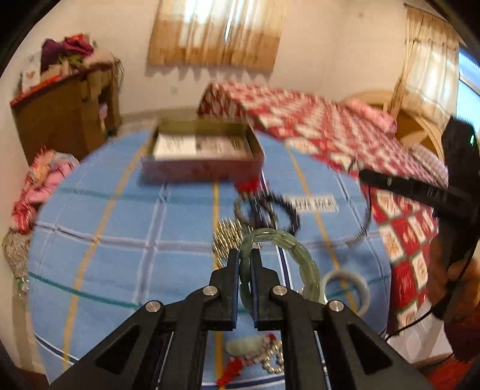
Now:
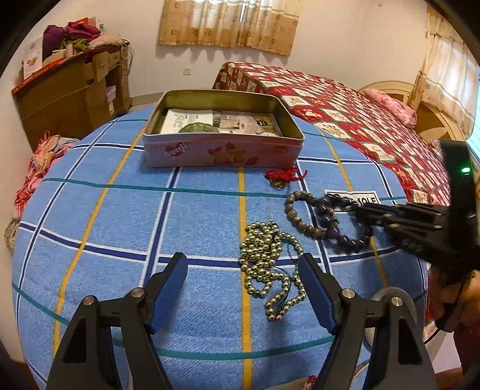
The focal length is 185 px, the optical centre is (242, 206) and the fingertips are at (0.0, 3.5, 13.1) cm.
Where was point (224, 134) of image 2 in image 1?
[202, 157]
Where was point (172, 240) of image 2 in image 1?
[164, 234]
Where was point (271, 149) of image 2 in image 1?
[239, 168]
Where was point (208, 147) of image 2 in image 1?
[191, 166]
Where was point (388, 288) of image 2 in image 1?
[338, 270]
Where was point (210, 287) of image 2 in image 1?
[192, 266]
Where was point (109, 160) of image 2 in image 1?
[112, 175]
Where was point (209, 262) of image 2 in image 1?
[191, 249]
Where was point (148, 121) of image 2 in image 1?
[143, 145]
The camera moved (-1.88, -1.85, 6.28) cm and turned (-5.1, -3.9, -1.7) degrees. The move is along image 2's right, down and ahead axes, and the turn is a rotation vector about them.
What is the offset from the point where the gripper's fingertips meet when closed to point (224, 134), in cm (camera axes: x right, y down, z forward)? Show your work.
In image 1: (202, 157)
Lens distortion: small
Corrected for the turn = (202, 157) rotated by (5.1, 3.9, 1.7) degrees = (216, 139)
Disparity in x = 216 − 224 = -8 px, too small to triangulate
Depth by eye ≈ 19.1 cm
Right of the camera ≈ -1.9 cm
Down from the camera ≈ -7.9 cm
Offset = (right, down, depth) − fingertips = (-1.9, -7.9, 19.1) − (0.0, 3.5, 13.1) = (-1.9, -11.4, 6.0) cm
Would closing now pinch that exact spot? no
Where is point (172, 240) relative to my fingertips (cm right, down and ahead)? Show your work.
In image 1: (164, 234)
Lens distortion: small
Corrected for the turn = (164, 234) rotated by (5.1, 3.9, 1.7) degrees = (179, 215)
Disparity in y = 215 − 240 = -25 px
Pixels from centre = 215 − 206 = 9 px
Depth = (focal length × move down − pixels from centre × move ahead) ÷ disparity = (185 × (-1.85) − 9 × 6.28) ÷ (-25) = (-342.25 − 56.52) ÷ (-25) = -398.77 ÷ (-25) = 16.0 cm
Right of the camera ≈ -6.4 cm
Down from the camera ≈ 3.1 cm
Offset = (right, down, depth) − fingertips = (-6.4, 3.1, 16.0) − (0.0, 3.5, 13.1) = (-6.4, -0.4, 2.9) cm
Would closing now pinch that exact spot? no
